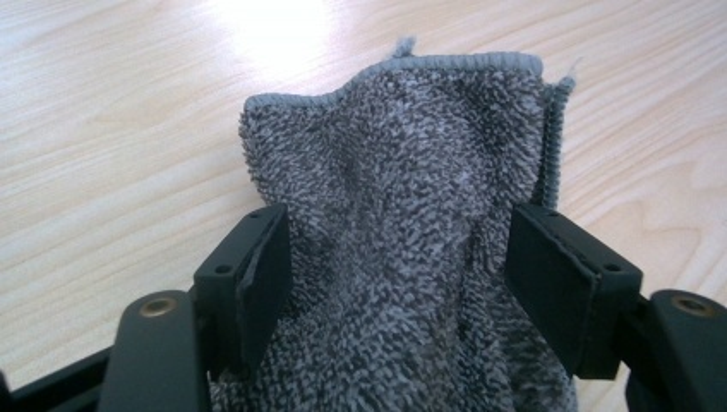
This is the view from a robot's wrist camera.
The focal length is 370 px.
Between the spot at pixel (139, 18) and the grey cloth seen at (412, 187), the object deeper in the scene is the spot at pixel (139, 18).
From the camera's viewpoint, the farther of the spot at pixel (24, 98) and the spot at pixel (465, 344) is the spot at pixel (24, 98).
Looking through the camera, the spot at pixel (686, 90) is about twenty centimetres away.
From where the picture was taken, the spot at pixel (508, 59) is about nine centimetres away.
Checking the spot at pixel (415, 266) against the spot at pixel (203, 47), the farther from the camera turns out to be the spot at pixel (203, 47).
